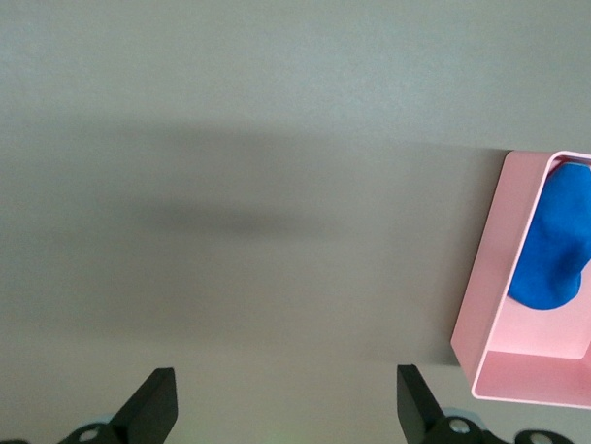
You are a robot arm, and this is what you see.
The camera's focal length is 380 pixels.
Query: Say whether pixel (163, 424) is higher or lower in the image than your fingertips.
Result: Lower.
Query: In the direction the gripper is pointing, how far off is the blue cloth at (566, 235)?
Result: About 0.295 meters.
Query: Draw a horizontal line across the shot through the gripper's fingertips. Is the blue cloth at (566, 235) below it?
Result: No.
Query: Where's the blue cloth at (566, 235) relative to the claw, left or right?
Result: Right.
